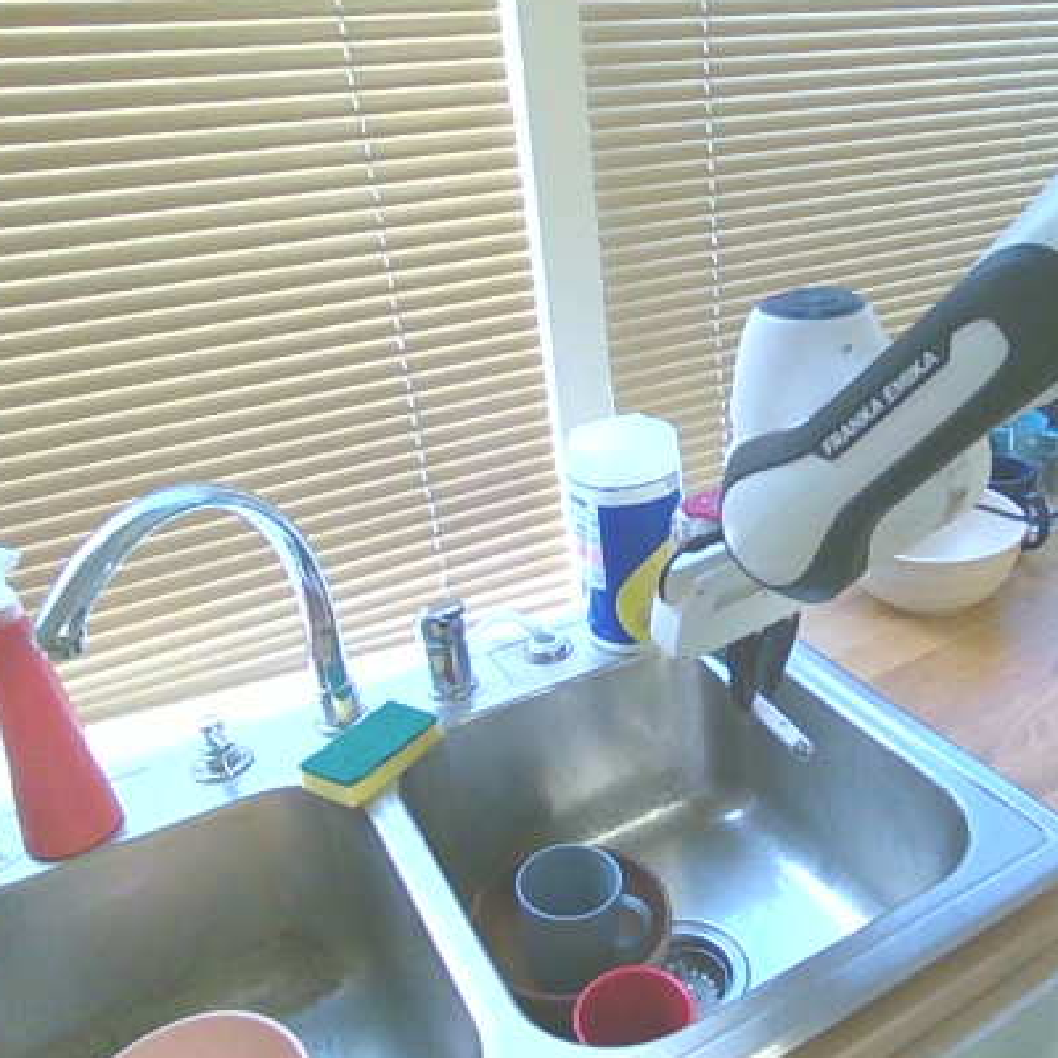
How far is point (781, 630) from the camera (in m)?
0.809
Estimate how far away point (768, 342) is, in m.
0.643
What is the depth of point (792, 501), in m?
0.553
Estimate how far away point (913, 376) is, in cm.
48.8
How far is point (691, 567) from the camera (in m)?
0.714
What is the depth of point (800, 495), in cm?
55.0
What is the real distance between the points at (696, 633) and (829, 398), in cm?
19.7
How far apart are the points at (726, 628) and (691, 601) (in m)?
0.052
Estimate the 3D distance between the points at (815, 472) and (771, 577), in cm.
7.2
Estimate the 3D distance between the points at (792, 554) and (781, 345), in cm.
14.5
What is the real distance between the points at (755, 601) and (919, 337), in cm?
31.7
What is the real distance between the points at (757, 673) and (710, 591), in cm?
13.3
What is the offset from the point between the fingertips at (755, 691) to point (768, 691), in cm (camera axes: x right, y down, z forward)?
1.0, -0.2, -1.0
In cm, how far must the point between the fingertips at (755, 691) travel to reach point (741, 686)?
1.5
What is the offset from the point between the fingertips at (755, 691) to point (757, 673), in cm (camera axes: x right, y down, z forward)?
0.0, -2.1, -3.3
